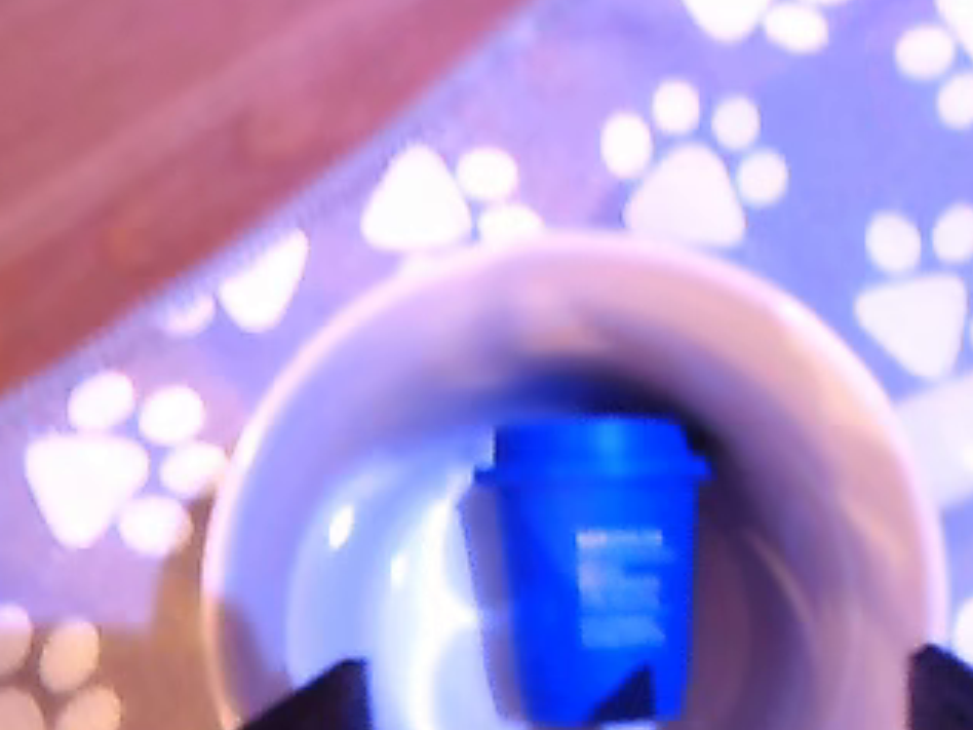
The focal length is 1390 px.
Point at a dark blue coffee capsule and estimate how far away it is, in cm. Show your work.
Pixel: (595, 568)
Edge pixels: (592, 414), (592, 725)
Apparent size = 725 - 414 = 311 px
Real size ~ 4.5 cm
Distance from the camera = focal length * real size / apparent size = 1390 * 4.5 / 311 = 20.1 cm
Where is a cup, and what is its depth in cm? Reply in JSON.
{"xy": [269, 485], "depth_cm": 15.8}
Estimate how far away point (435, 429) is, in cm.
19.8
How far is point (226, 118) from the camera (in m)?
0.249
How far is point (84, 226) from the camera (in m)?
0.244
